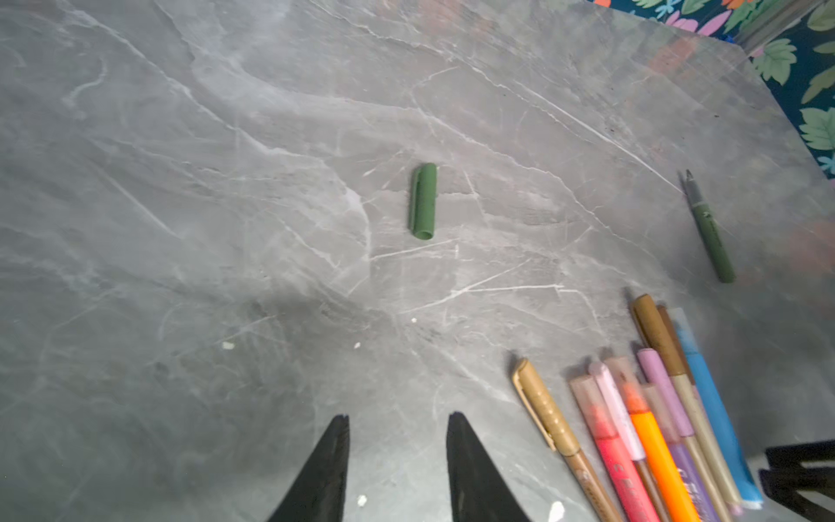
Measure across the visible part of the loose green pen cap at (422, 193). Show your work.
True size ≈ 5.7 cm
Endpoints: (420, 239), (425, 163)
Size in the image = √((425 - 420)² + (239 - 163)²) = 76 px
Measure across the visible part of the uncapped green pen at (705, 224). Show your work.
True size ≈ 12.1 cm
Endpoints: (685, 172), (729, 282)
Size in the image = √((729 - 685)² + (282 - 172)²) = 118 px
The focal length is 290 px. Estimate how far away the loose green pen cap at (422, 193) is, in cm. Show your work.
Depth = focal length × true size / size in the image = 290 × 5.7 / 76 = 21.8 cm
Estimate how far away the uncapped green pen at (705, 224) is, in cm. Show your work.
Depth = focal length × true size / size in the image = 290 × 12.1 / 118 = 29.7 cm
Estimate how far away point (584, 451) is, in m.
0.196
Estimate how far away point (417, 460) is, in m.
0.166
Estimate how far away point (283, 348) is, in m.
0.166
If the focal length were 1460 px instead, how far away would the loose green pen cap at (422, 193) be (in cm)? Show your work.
Depth = focal length × true size / size in the image = 1460 × 5.7 / 76 = 109.5 cm
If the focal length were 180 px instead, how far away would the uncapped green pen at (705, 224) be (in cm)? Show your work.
Depth = focal length × true size / size in the image = 180 × 12.1 / 118 = 18.5 cm
